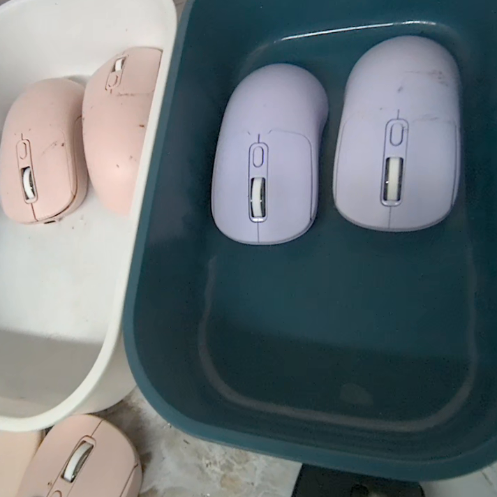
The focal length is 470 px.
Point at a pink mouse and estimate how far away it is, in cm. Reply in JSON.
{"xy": [116, 100], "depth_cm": 28.5}
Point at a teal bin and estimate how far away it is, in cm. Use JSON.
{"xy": [359, 350], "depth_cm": 22.9}
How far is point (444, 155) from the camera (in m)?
0.218
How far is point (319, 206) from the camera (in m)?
0.258
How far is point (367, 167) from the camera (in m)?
0.228
